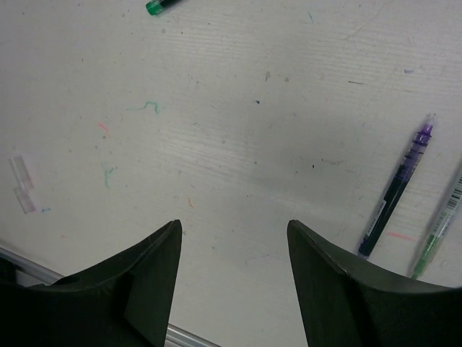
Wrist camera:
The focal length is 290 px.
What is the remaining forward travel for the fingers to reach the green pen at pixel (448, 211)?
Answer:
2.3 centimetres
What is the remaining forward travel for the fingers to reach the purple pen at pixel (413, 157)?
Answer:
5.0 centimetres
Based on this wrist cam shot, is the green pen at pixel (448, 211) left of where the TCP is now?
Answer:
no
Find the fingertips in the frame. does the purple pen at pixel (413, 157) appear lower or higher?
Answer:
higher
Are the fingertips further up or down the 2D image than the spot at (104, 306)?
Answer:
up
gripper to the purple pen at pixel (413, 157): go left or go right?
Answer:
right
